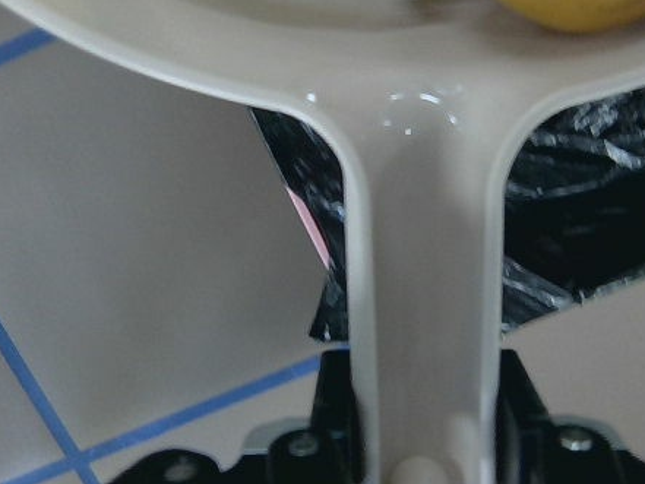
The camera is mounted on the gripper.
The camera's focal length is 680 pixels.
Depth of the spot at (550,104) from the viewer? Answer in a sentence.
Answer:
Judging by eye, the spot at (550,104) is 5.1 inches from the camera.
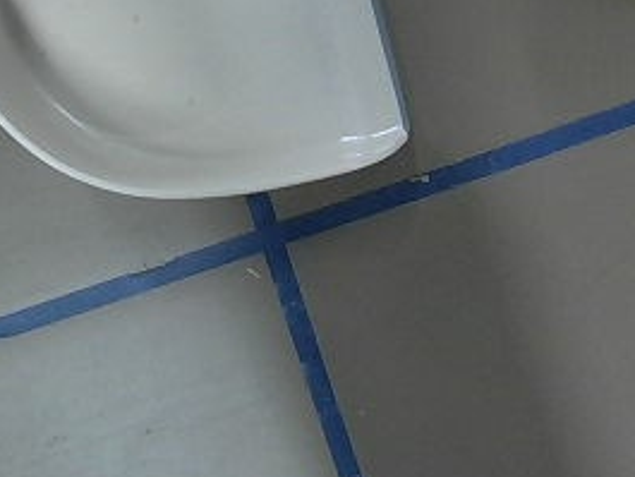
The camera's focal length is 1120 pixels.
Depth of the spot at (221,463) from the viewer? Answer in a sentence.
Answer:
Judging by eye, the spot at (221,463) is 19.1 inches from the camera.
